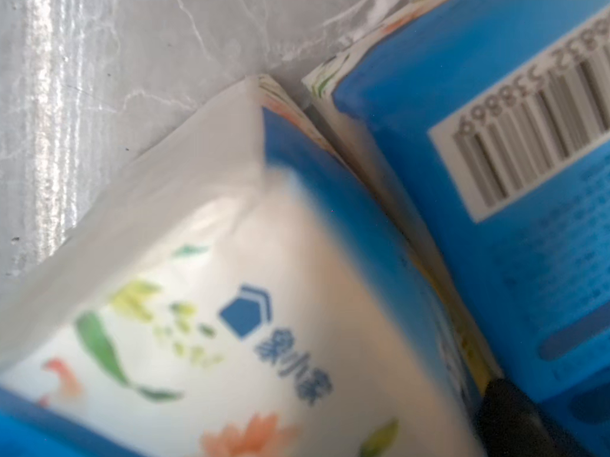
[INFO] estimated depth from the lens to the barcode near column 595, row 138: 7.0 centimetres
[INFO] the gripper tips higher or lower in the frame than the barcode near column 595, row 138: Lower
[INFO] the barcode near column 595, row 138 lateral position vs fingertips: 5.3 centimetres to the right
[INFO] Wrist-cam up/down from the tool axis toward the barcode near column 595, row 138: Up
